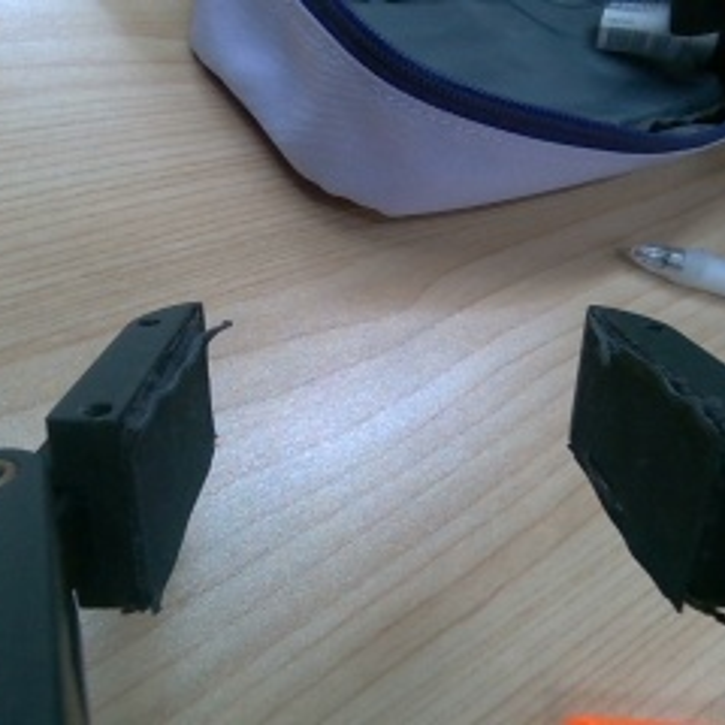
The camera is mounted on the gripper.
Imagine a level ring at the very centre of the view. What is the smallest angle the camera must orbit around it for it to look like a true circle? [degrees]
Approx. 37°.
